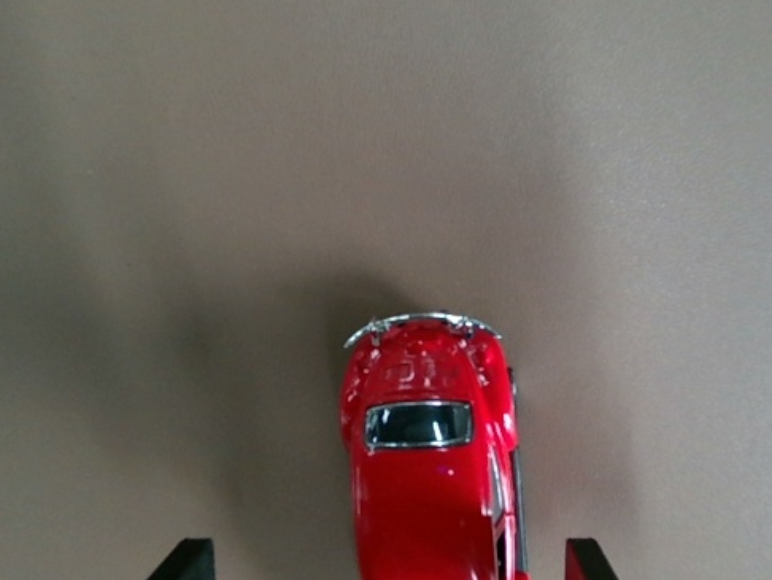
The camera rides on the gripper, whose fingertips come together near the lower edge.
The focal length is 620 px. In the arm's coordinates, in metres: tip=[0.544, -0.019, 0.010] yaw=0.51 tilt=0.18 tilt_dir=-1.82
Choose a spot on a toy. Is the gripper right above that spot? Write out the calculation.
Toy: pixel (426, 401)
Going straight down, the gripper lands at: (390, 552)
Offset right in the image: about 0.012 m
Offset up in the image: about 0.047 m
Image right, in the arm's axes = (cos(yaw), sin(yaw)) = (cos(0.51), sin(0.51)) = (0.873, 0.488)
Image up, in the arm's axes = (-sin(yaw), cos(yaw)) = (-0.488, 0.873)
Move = offset right * image right + offset up * image up = 0.012 * (0.873, 0.488) + 0.047 * (-0.488, 0.873) = (-0.012, 0.047) m
Goal = tip + move = (0.544, -0.019) + (-0.012, 0.047) = (0.532, 0.028) m
Distance to move = sqrt((-0.012)^2 + 0.047^2) = 0.049 m
Lined up (within 0.02 m)? 0.049 >= 0.02, so no
